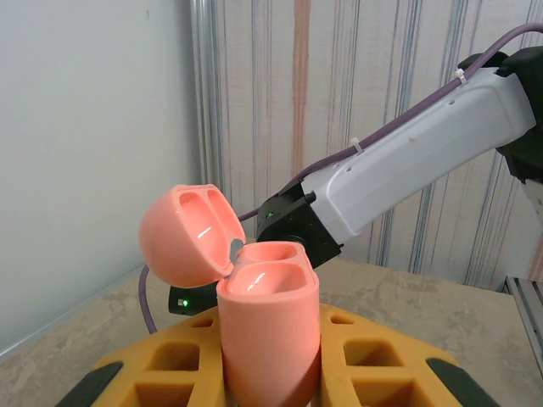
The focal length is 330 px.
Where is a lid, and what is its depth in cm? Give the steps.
Pixel: (180, 214)
Opposite edges: (166, 193), (214, 281)
Span in pixels = sqrt((214 - 166)**2 + (281 - 193)**2) = 100 px
True span ~ 2.1 cm
Depth = focal length * true span / span in pixels = 330 * 2.1 / 100 = 6.9 cm
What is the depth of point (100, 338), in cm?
52.1
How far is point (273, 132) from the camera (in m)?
0.815
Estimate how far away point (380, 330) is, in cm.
7.2
